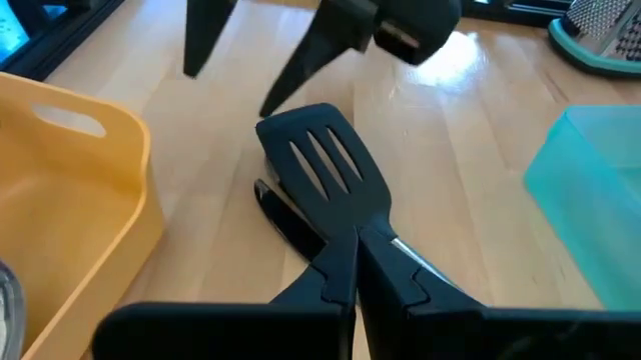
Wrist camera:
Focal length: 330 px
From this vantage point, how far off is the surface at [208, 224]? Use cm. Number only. 22.7
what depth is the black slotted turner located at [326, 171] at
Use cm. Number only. 23.3
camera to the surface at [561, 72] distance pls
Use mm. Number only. 416
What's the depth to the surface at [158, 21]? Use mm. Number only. 383
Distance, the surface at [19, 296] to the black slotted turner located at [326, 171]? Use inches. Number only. 7.0
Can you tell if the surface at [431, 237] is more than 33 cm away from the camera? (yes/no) no
